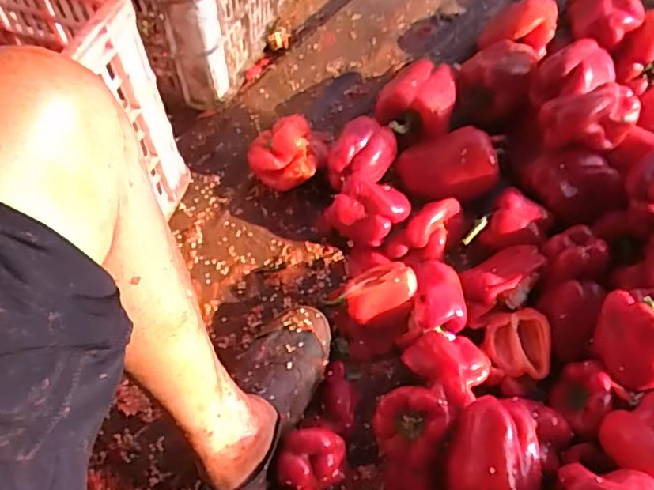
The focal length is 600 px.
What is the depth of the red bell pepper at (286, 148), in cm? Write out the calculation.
Edges: (251, 171), (312, 133)
Physical size ≈ 9.5 cm
Apparent size = sqrt((312 - 251)^2 + (171 - 133)^2) = 72 px
Distance = focal length * physical size / apparent size = 600 * 9.5 / 72 = 79.2 cm
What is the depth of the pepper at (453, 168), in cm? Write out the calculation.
Edges: (394, 164), (499, 165)
Physical size ≈ 13.3 cm
Apparent size = sqrt((499 - 394)^2 + (165 - 164)^2) = 105 px
Distance = focal length * physical size / apparent size = 600 * 13.3 / 105 = 76.0 cm
